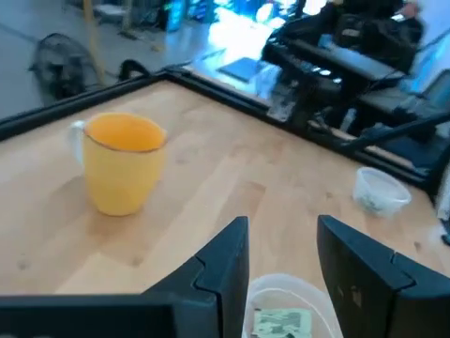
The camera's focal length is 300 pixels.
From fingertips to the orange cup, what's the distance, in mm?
approx 244 millimetres

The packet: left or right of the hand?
Right, I think.

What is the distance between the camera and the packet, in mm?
The packet sits about 283 millimetres away.

